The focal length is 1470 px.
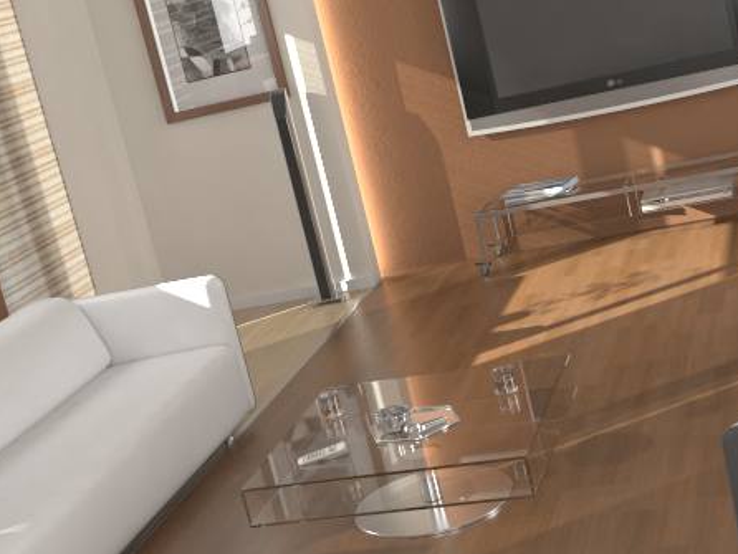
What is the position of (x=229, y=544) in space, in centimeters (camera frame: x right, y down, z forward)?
(-47, 90, 487)

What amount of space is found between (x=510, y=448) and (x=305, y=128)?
154 inches

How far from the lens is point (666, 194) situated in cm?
741

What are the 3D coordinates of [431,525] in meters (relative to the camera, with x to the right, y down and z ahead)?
(0.19, 0.78, 4.61)

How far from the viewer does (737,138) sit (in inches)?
298

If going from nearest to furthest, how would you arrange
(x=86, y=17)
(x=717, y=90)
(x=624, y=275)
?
1. (x=624, y=275)
2. (x=717, y=90)
3. (x=86, y=17)

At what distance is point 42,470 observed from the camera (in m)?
4.87

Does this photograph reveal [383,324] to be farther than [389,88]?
No

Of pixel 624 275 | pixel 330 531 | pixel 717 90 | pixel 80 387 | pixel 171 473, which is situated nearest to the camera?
pixel 330 531

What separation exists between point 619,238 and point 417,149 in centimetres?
119

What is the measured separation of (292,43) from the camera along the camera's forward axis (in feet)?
25.5

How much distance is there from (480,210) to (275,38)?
1423mm

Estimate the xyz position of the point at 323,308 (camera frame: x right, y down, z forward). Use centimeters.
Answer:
(-24, 17, 781)

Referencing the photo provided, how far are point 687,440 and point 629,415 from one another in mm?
367

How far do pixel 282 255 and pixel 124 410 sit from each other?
290cm

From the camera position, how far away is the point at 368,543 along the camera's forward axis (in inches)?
182

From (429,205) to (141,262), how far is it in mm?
1632

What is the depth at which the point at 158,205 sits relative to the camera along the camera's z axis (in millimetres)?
8249

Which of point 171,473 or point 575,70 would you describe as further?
point 575,70

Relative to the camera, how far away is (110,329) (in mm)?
6115

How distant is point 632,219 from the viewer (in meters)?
7.83

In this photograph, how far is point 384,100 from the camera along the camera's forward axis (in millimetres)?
7997

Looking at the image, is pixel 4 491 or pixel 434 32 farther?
pixel 434 32
